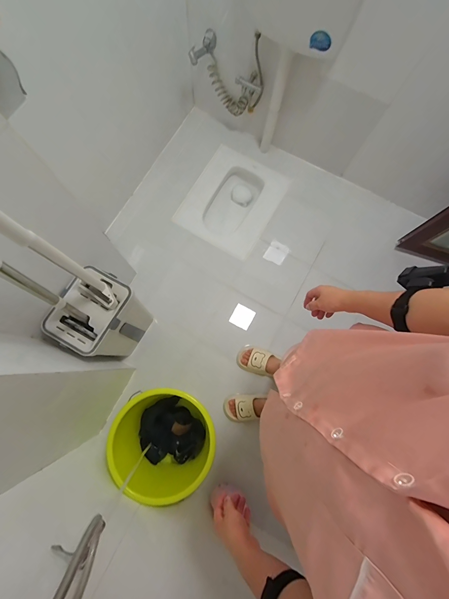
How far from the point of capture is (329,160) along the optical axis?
4.654 feet

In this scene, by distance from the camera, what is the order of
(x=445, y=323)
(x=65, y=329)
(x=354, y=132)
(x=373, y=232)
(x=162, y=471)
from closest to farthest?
(x=445, y=323)
(x=65, y=329)
(x=162, y=471)
(x=354, y=132)
(x=373, y=232)

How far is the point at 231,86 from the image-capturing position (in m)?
1.261

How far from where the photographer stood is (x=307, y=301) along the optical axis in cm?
63.4

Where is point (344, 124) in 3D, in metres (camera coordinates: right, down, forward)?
(0.515, -0.750, 1.219)

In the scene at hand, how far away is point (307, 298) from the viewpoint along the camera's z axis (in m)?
0.631

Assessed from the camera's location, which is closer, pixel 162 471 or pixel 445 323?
pixel 445 323

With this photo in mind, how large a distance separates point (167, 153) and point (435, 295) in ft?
4.607

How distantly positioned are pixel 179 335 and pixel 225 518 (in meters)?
0.795

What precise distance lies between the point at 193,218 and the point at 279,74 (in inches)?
25.72

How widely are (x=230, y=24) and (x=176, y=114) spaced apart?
501 millimetres

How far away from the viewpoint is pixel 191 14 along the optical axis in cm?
111.3

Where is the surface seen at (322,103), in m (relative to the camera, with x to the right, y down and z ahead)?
(0.396, -0.794, 1.151)

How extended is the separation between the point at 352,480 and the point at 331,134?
1431 mm

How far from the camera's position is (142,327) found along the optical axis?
122.2cm

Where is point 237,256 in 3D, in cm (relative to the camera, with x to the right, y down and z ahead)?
(6.5, -20.8, 138.6)

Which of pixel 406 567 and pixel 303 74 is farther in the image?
pixel 303 74

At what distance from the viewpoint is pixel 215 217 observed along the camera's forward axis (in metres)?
1.427

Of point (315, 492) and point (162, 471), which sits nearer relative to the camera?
point (315, 492)

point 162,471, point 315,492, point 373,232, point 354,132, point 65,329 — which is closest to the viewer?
point 315,492

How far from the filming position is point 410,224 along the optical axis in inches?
56.70

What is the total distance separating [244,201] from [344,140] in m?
0.530

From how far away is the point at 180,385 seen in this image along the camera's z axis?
3.949ft
